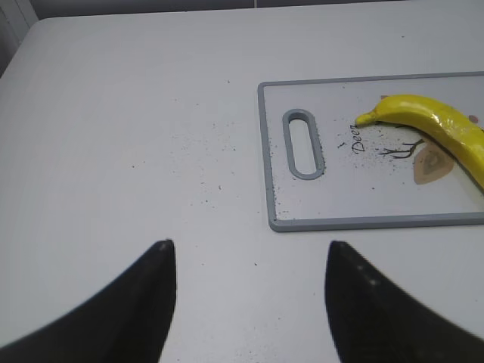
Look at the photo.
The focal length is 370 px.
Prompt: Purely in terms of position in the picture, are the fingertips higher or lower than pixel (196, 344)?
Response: The fingertips are higher in the picture.

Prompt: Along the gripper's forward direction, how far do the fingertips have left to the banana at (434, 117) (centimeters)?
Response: 30.7 cm.

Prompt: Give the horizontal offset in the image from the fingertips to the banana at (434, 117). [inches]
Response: Looks like 8.1 in to the right.

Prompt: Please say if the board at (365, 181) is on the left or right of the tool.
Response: Confirmed: right.

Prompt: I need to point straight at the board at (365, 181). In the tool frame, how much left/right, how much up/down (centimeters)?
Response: Go 12.5 cm to the right and 7.8 cm down.

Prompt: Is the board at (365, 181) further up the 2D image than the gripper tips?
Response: Yes.

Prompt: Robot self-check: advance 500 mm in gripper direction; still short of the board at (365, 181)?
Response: No.

